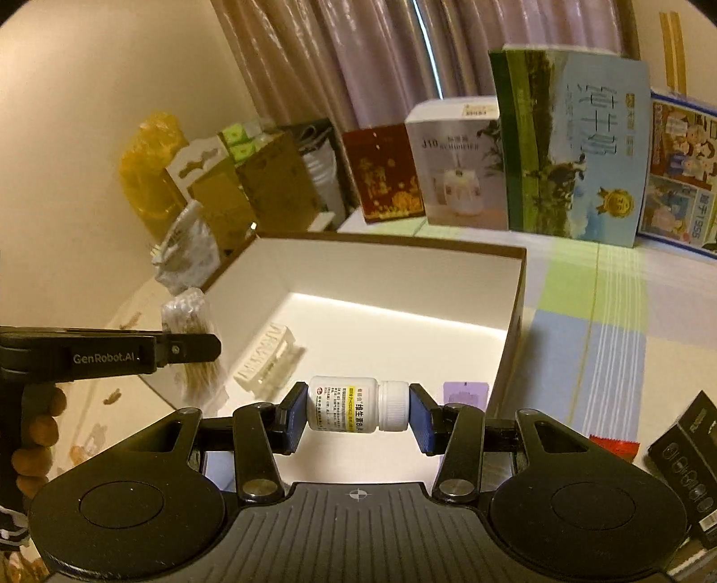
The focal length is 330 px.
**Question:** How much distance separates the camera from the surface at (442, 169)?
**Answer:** 44.5 cm.

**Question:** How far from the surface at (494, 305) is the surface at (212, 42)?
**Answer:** 195.3 cm.

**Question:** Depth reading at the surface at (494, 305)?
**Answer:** 32.9 cm.

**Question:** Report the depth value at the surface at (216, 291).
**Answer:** 39.6 cm.

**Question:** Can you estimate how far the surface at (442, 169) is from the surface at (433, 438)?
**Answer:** 43.6 cm.

